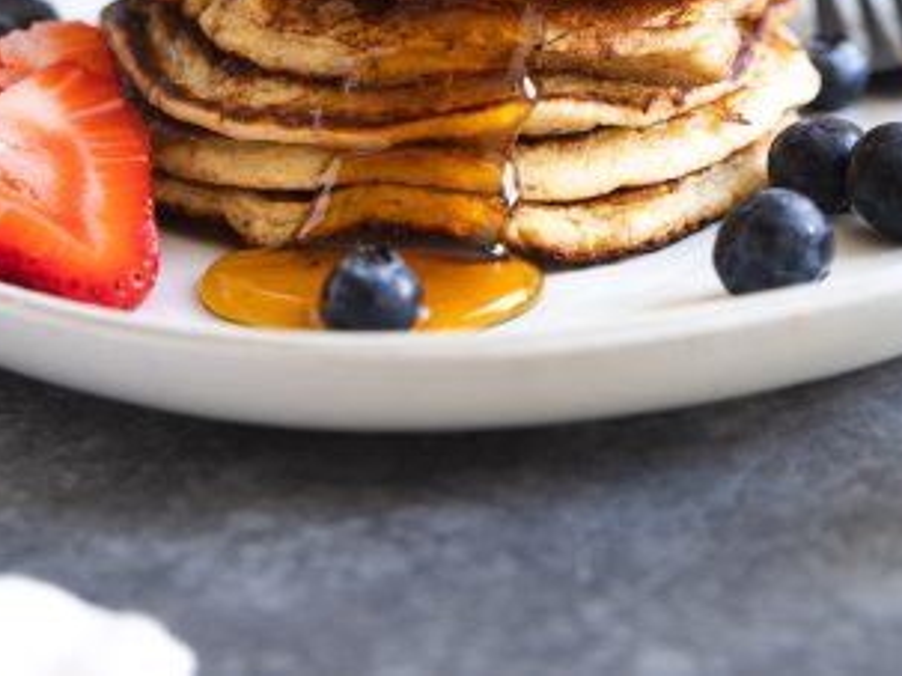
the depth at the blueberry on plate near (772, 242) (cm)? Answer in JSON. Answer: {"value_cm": 42.4}
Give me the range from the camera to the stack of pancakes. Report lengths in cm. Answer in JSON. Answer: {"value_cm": 44.5}
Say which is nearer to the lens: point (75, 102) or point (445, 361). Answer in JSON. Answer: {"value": "point (445, 361)"}
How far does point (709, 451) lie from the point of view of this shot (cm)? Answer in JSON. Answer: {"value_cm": 40.5}
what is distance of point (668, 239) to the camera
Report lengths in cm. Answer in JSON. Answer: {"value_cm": 44.9}
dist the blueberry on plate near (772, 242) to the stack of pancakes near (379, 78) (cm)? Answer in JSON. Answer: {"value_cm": 5.7}
